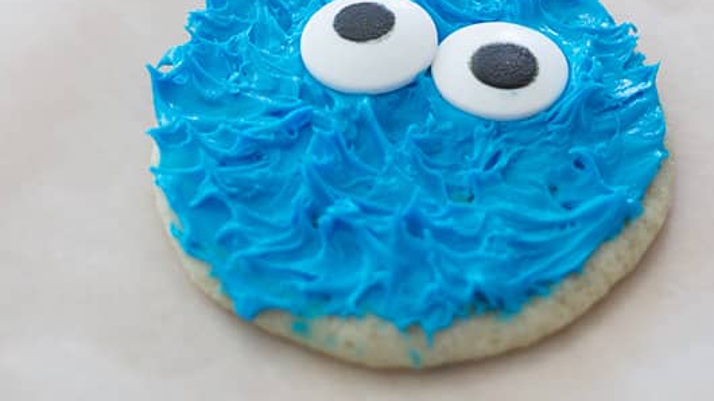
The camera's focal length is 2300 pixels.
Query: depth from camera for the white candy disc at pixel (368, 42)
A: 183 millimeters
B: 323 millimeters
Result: B
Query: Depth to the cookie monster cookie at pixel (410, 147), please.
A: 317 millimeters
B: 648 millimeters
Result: A
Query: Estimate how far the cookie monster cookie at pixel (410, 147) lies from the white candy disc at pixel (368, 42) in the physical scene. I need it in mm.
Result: 17 millimeters
